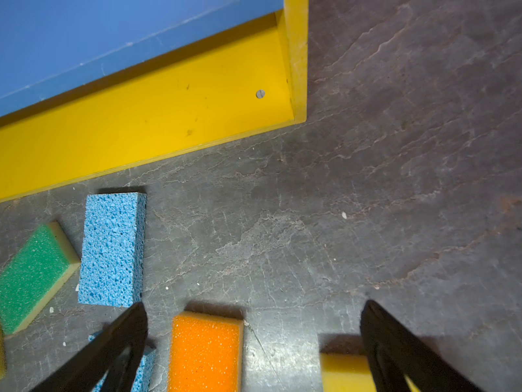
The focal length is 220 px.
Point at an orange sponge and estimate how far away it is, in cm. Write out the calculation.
Pixel: (205, 355)
Edge pixels: (170, 351), (241, 354)
Apparent size = √((241 − 170)² + (354 − 351)²) = 71 px
Actual size ≈ 7.0 cm
Depth = focal length × actual size ÷ apparent size = 220 × 7.0 ÷ 71 = 21.7 cm
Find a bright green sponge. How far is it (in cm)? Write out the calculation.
Pixel: (46, 262)
Edge pixels: (11, 261), (52, 296)
Apparent size = √((52 − 11)² + (296 − 261)²) = 54 px
Actual size ≈ 7.2 cm
Depth = focal length × actual size ÷ apparent size = 220 × 7.2 ÷ 54 = 29.3 cm
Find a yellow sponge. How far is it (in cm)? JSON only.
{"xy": [346, 374], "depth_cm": 17.1}
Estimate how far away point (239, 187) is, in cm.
24.2
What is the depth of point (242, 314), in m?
0.223
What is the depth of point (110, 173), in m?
0.287
